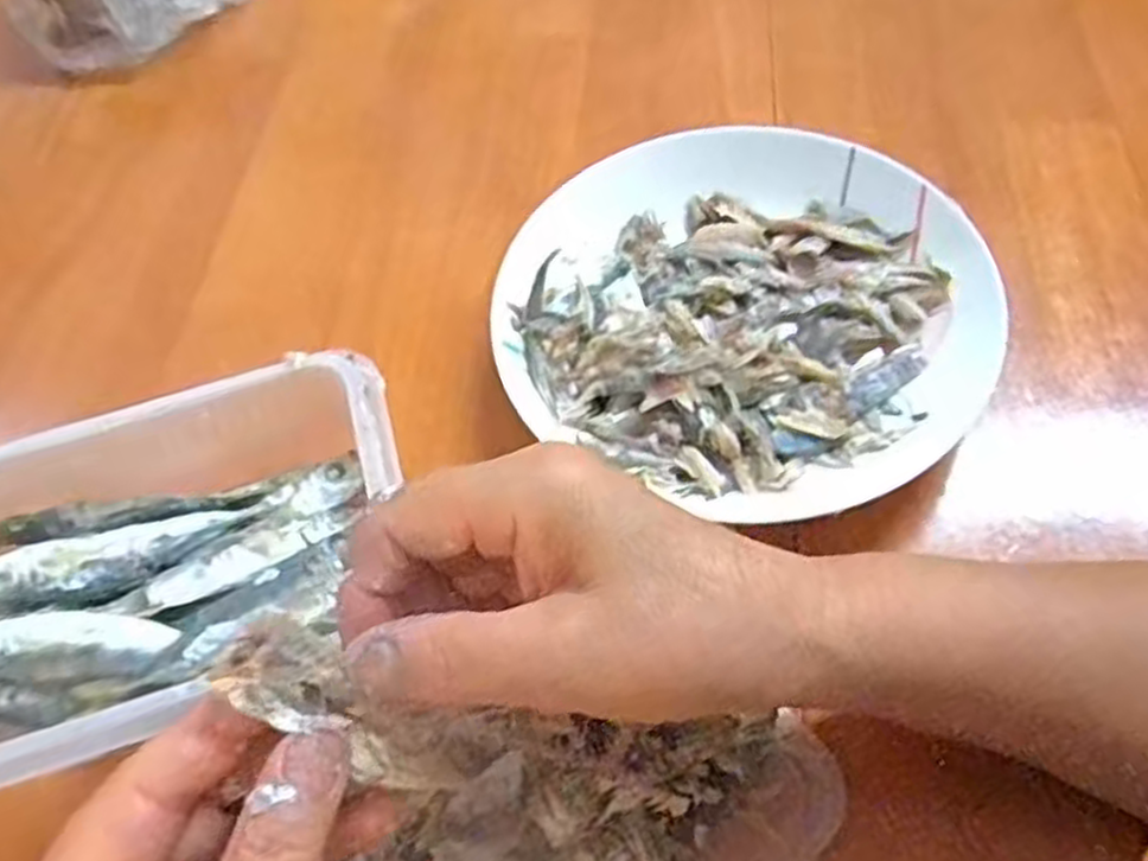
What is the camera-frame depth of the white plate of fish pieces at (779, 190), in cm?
38.1
